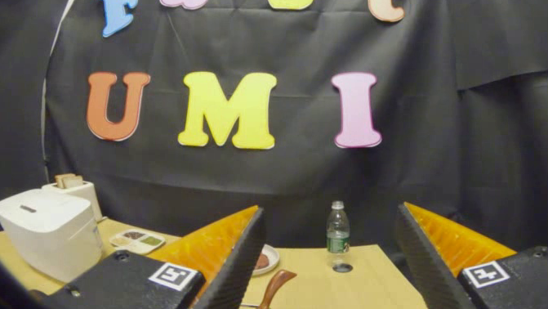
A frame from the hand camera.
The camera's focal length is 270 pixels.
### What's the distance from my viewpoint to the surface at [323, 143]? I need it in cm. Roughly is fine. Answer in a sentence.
Relative to the camera, the surface at [323, 143] sits at a depth of 94 cm.

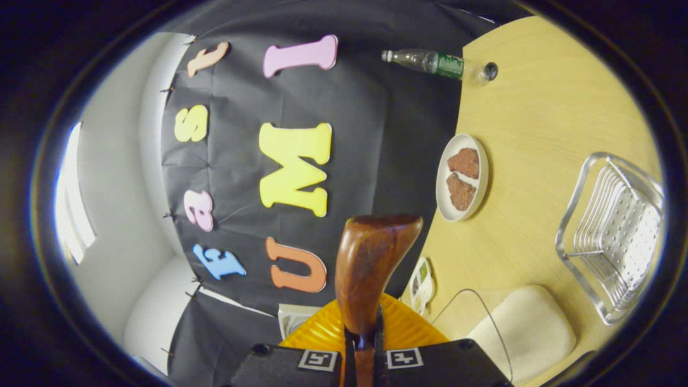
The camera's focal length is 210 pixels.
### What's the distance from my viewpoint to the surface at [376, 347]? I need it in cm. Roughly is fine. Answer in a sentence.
Relative to the camera, the surface at [376, 347] sits at a depth of 7 cm.

